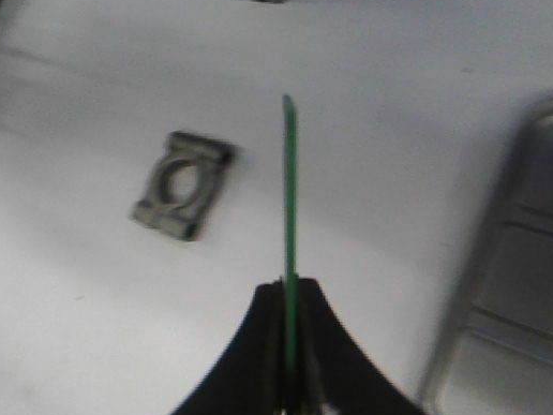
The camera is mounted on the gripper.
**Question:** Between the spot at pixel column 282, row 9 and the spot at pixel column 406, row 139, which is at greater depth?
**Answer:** The spot at pixel column 282, row 9

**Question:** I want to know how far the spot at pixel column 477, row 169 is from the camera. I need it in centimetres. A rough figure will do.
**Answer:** 23 cm

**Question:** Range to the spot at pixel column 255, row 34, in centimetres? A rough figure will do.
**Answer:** 29 cm

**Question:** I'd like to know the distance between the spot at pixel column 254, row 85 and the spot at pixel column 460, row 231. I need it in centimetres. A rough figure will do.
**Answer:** 13 cm

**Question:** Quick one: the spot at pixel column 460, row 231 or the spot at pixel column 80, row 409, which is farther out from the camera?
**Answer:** The spot at pixel column 80, row 409

